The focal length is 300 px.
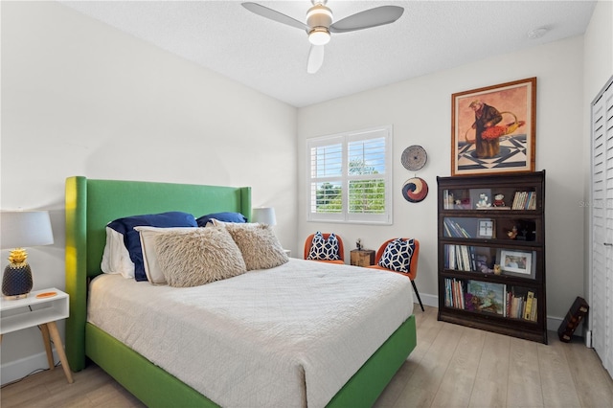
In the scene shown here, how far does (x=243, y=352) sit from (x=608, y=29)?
2.96 meters

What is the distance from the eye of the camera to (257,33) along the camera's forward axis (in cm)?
258

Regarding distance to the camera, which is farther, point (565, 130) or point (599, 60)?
point (565, 130)

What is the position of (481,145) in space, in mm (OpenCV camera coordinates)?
(1805, -608, 3105)

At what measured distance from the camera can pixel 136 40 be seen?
2693 mm

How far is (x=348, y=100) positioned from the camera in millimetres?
4098

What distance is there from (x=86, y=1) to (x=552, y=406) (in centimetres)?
409

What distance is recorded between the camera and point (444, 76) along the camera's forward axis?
11.0 ft

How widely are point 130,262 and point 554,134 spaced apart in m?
3.80

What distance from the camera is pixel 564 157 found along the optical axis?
9.00ft

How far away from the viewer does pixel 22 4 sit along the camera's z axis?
6.84 feet

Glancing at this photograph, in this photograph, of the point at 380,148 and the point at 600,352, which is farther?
the point at 380,148

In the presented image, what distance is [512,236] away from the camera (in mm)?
2785

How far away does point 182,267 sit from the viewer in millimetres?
2010

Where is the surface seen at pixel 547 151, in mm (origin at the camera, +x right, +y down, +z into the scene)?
(2256, -489, 2816)

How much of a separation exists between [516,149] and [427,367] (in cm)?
221

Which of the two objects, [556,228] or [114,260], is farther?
[556,228]

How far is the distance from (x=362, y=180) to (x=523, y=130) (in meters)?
1.79

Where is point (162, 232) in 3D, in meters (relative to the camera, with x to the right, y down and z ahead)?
(-1.06, 0.21, 2.21)

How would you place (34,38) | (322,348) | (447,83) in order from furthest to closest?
(447,83)
(34,38)
(322,348)

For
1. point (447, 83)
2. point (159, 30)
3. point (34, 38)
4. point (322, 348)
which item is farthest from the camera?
point (447, 83)

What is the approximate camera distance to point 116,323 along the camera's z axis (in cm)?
190

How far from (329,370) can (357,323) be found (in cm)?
33
